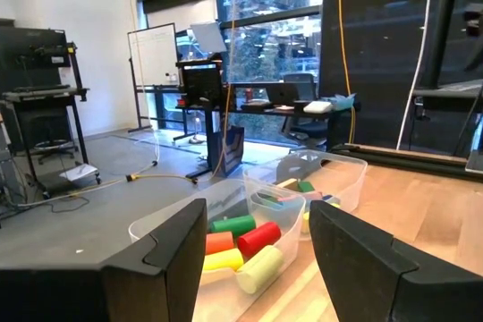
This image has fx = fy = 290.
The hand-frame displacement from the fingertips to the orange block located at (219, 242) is 0.7 inches to the left, 6.6 inches down and 8.7 inches forward.
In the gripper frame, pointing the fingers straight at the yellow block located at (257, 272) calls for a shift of 1.0 inches to the right and 6.6 inches down.
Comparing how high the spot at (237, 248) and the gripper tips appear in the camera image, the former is lower.
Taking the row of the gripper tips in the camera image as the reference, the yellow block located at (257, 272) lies below it.
